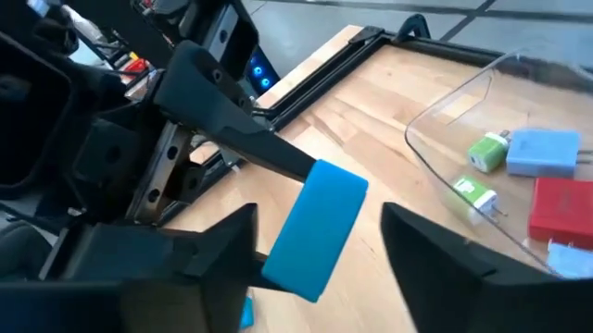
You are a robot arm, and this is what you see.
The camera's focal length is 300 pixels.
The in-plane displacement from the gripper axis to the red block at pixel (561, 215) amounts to 22.6 cm to the right and 8.1 cm down.
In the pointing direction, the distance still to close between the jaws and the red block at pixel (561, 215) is 13.8 cm.
